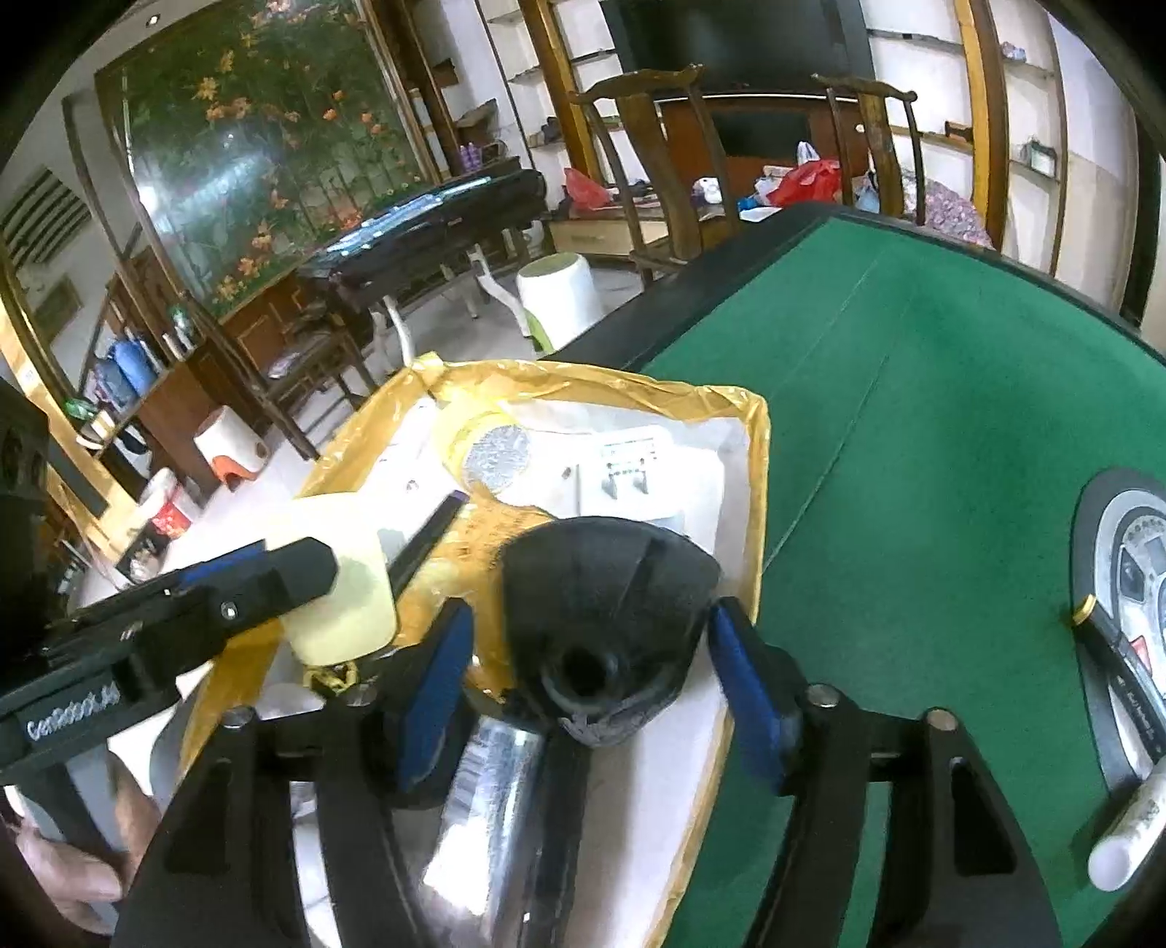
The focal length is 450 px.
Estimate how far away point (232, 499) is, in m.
1.665
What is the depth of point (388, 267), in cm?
111.3
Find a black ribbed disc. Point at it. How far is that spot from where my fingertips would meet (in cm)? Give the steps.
Where the fingertips would meet: at (587, 624), depth ≈ 12.9 cm
Black ribbed disc: at (605, 591), depth ≈ 10.9 cm
Forward = object depth - fingertip depth = 10.9 - 12.9 = -2.0 cm
Right of the fingertips ≈ 0.4 cm
Down from the fingertips ≈ -1.4 cm
Total distance = √(forward² + right² + down²) = √((-2.0)² + 0.4² + (-1.4)²) = 2.5 cm
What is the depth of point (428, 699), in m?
0.079
